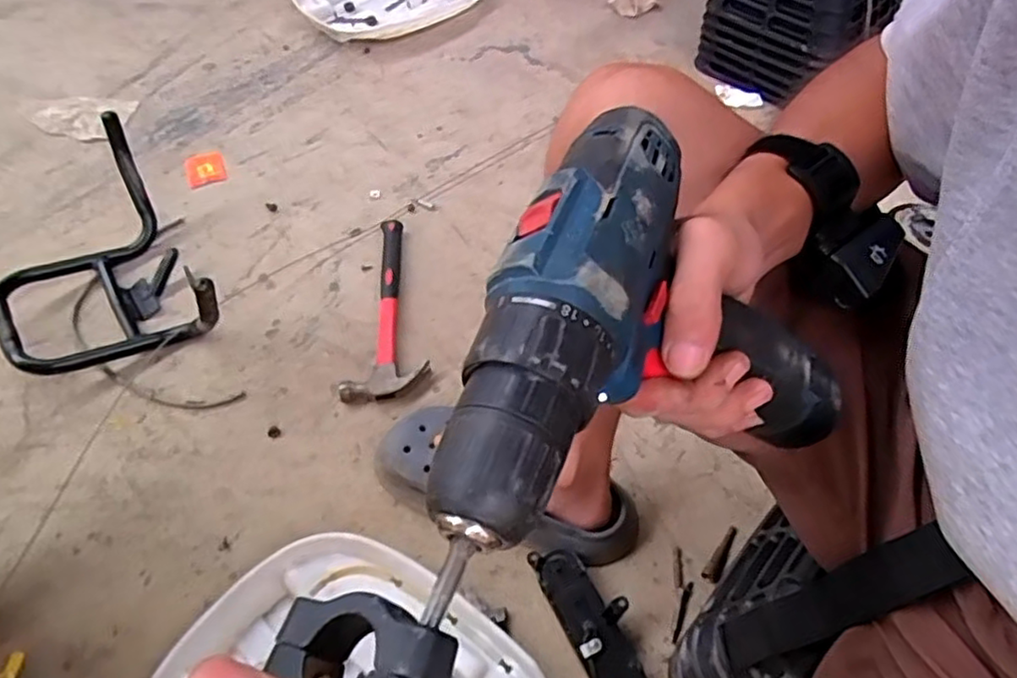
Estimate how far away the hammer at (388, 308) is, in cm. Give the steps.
Opposite edges: (398, 219), (348, 404)
Real size across the view ≈ 24.3 cm
Size in pixels = sqrt((398 - 348)^2 + (404 - 219)^2) = 192 px
Focal length ≈ 650 px
Depth = focal length * real size / size in pixels = 650 * 24.3 / 192 = 82.3 cm
